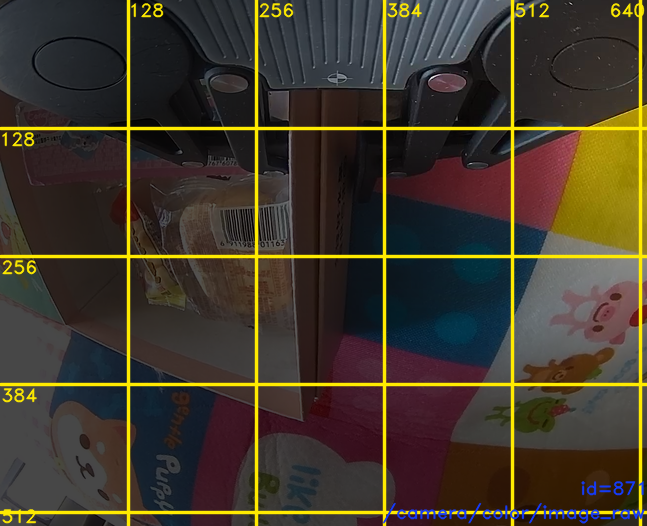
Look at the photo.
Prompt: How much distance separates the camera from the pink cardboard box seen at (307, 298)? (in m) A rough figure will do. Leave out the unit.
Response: 0.13

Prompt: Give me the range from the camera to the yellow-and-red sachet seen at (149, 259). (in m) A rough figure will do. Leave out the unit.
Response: 0.20

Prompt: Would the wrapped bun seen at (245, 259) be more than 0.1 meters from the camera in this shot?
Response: Yes

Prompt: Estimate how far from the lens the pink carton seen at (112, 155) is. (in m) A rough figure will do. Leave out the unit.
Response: 0.13

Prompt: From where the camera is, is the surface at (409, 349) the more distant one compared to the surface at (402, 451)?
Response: No

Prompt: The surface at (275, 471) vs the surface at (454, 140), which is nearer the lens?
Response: surface at (454, 140)

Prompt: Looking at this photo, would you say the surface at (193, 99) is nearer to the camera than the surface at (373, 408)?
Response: Yes

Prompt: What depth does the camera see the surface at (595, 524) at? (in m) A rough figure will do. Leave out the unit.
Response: 0.21

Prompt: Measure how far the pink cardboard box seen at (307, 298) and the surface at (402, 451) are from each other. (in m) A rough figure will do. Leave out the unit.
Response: 0.20

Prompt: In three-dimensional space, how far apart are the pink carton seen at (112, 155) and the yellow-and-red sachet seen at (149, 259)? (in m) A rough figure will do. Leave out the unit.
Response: 0.09

